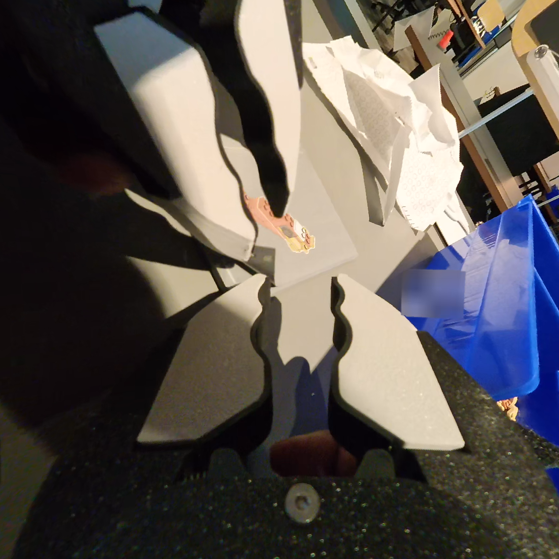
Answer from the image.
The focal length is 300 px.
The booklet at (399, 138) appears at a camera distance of 28.8 cm.
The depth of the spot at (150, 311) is 12.9 cm.
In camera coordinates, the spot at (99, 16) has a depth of 6.9 cm.
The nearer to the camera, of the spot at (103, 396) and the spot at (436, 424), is the spot at (436, 424).
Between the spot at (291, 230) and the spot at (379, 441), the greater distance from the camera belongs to the spot at (291, 230).
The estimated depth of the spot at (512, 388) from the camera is 8.8 cm.
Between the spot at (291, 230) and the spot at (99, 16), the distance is 13.9 cm.
